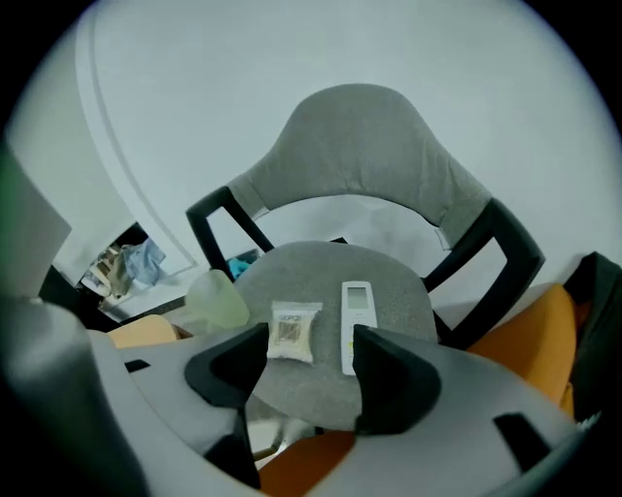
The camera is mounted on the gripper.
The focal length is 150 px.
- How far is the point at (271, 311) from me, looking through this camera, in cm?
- 26.1 centimetres
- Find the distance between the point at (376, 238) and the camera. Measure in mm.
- 630 millimetres
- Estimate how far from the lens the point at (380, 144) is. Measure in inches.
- 10.3 inches
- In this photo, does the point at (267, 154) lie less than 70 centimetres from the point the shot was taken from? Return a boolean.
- True
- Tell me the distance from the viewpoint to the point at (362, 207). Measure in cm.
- 58.8 centimetres
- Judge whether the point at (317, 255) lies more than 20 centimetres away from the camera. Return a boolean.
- True
